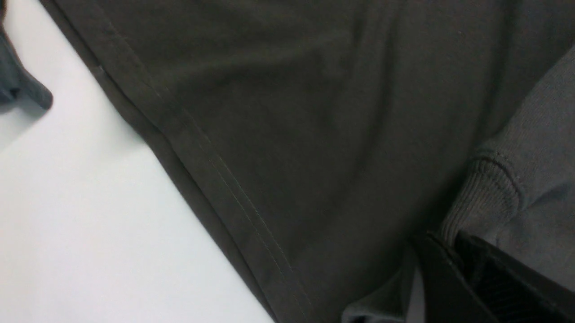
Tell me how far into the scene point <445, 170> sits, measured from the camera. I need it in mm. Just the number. 249
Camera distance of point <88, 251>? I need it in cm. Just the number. 25.0
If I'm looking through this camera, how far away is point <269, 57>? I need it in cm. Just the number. 26.0
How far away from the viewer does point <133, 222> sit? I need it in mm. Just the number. 251
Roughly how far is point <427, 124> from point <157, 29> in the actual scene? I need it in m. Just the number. 0.184
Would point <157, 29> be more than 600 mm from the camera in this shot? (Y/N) N.
